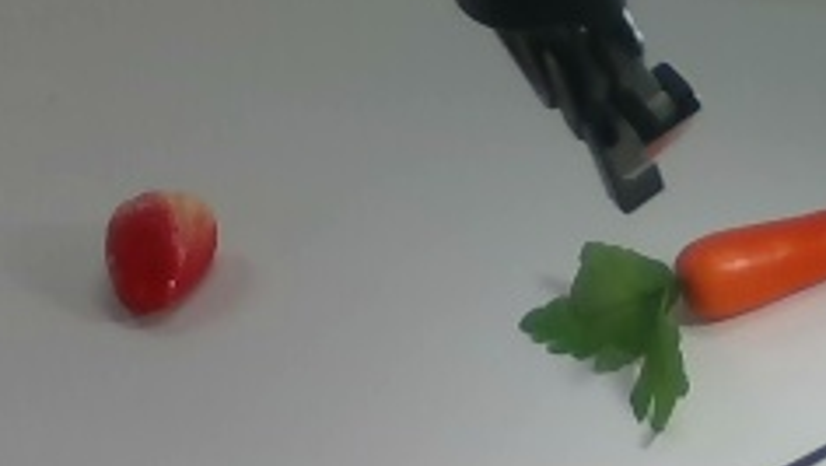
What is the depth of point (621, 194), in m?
0.86
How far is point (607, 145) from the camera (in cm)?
82.2
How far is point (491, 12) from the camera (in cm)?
76.0
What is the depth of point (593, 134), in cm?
82.9
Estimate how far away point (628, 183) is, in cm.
85.3
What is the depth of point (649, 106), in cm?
77.5
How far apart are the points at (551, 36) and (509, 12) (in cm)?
4.4
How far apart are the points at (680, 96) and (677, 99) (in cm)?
0.2
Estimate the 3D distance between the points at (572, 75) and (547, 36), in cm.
1.8
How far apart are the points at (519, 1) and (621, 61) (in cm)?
4.8
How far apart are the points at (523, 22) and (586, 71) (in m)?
0.04
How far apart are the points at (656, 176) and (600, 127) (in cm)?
4.6
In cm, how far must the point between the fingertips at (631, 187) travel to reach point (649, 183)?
1.7
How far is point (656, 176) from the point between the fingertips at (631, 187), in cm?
2.0
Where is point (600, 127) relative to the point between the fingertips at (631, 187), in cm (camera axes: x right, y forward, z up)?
-1.1, -5.1, 2.5
